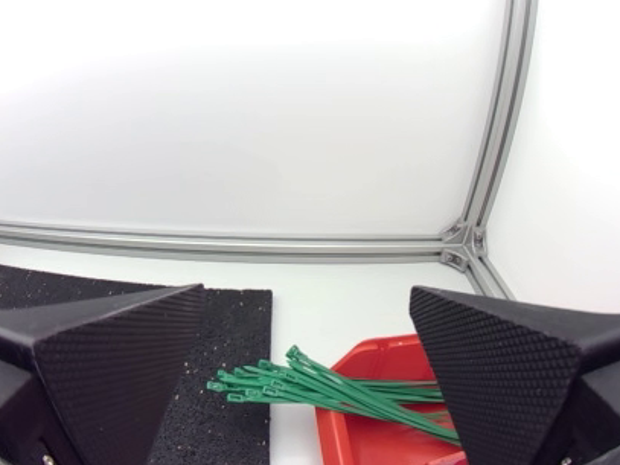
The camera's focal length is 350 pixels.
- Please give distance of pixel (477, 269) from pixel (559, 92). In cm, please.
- 33.3cm
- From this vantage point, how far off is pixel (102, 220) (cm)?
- 59.5cm
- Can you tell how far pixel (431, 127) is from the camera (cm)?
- 53.3cm
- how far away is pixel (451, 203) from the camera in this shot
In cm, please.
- 61.7cm
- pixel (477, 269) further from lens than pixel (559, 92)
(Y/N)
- Y
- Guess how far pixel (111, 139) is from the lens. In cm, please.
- 50.9cm
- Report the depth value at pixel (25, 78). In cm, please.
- 42.1cm
